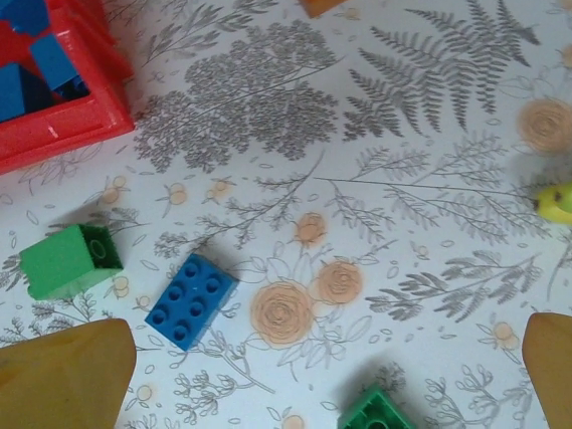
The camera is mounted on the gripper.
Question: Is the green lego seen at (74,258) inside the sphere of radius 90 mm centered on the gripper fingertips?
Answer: Nope.

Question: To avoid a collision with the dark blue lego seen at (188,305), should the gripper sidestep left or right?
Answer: Right.

